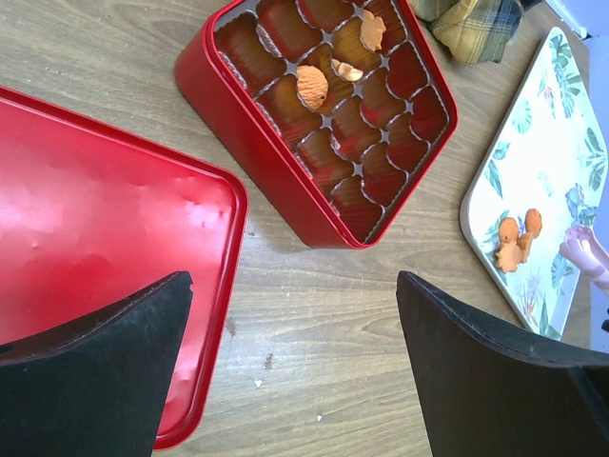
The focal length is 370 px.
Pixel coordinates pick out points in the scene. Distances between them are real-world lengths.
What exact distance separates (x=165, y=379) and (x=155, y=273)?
129 millimetres

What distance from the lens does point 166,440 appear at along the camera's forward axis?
0.777 feet

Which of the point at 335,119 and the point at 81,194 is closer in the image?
the point at 81,194

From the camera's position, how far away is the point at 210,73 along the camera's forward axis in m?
0.22

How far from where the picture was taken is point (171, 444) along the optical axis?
23.5 centimetres

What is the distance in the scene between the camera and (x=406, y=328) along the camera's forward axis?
0.450 ft

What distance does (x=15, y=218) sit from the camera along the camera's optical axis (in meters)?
0.20

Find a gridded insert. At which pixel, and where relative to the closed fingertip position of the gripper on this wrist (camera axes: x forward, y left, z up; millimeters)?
(326, 122), offset (114, -20, 97)

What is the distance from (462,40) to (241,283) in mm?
359

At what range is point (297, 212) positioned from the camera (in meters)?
0.28

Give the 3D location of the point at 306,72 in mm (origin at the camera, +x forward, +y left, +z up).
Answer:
(271, 0, 117)

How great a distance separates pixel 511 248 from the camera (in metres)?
0.47

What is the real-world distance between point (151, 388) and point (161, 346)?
0.52 inches

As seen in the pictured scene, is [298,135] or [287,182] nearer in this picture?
[287,182]

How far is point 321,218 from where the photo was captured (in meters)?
0.26

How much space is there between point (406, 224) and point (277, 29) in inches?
8.66

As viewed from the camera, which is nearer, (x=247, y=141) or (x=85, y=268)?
(x=85, y=268)

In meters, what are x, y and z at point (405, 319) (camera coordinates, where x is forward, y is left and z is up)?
(0.139, -0.037, -0.032)
